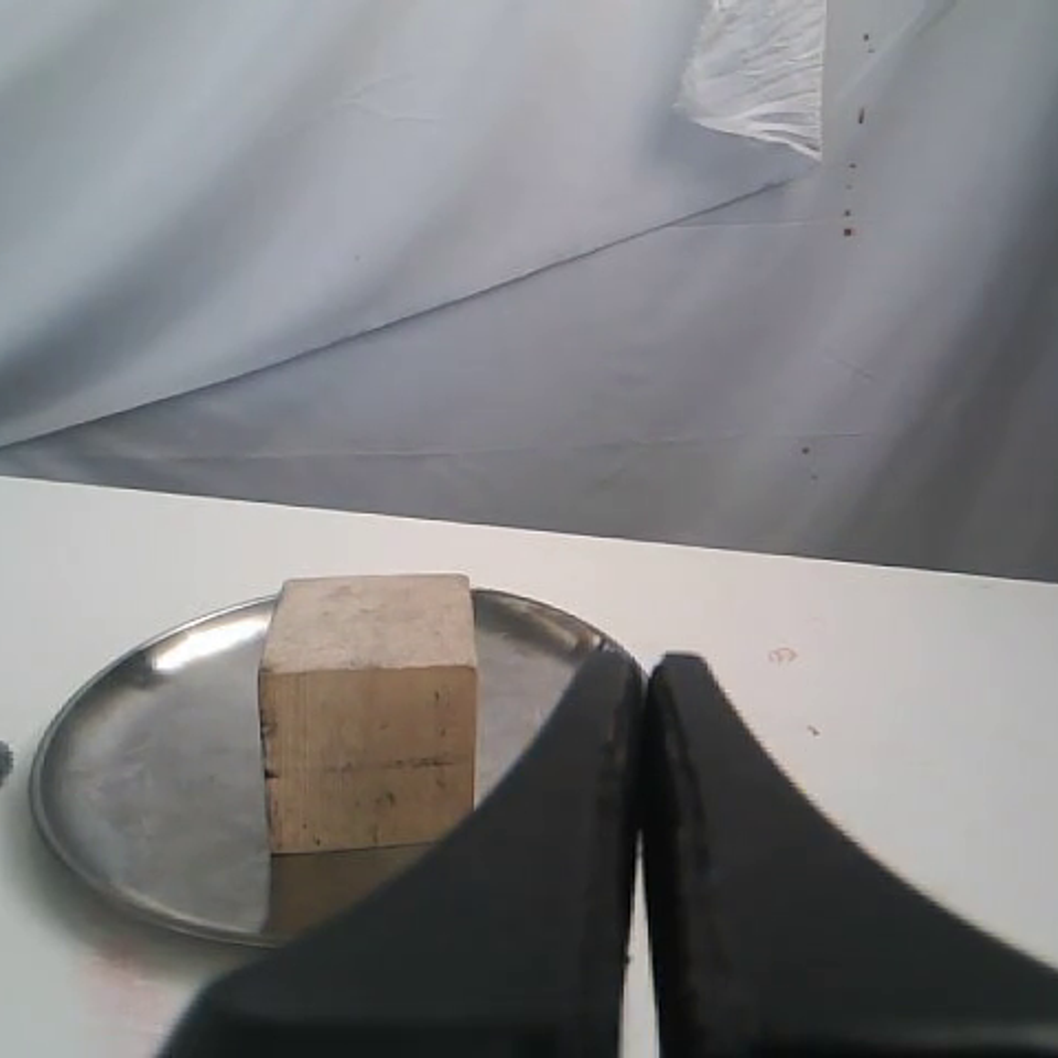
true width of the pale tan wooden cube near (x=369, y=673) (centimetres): 7.7
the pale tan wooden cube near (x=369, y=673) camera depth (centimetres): 40.0
